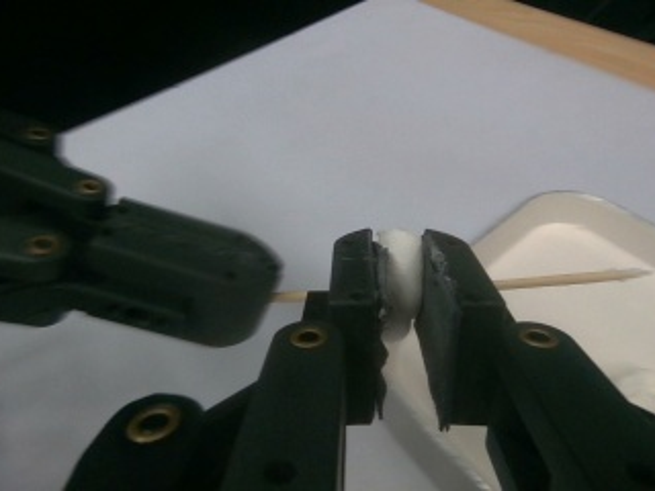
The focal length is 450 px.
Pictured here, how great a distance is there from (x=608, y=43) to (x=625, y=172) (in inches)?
8.13

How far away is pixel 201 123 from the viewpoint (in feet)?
1.17

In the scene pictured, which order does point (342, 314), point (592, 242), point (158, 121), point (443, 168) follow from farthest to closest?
point (158, 121) → point (443, 168) → point (592, 242) → point (342, 314)

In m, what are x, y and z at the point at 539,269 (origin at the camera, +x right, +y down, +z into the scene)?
(0.109, 0.012, 0.222)

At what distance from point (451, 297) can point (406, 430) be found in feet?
0.42

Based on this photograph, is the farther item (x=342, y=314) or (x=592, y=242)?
(x=592, y=242)

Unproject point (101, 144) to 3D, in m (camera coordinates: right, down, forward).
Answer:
(-0.177, -0.080, 0.359)

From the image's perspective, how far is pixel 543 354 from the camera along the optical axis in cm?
6.5

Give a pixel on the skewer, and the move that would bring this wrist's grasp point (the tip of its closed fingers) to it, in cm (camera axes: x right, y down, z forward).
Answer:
(563, 279), offset (10.2, 1.0, 10.2)

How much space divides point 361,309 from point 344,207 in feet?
0.66

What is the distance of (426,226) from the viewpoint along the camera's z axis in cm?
25.5

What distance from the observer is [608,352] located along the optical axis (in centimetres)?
18.9

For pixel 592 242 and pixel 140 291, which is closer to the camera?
pixel 140 291

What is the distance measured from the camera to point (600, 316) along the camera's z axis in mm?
200

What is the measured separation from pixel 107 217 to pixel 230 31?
467mm

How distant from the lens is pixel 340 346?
0.07 meters

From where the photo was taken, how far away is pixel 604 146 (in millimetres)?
274

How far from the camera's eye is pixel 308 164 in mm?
305
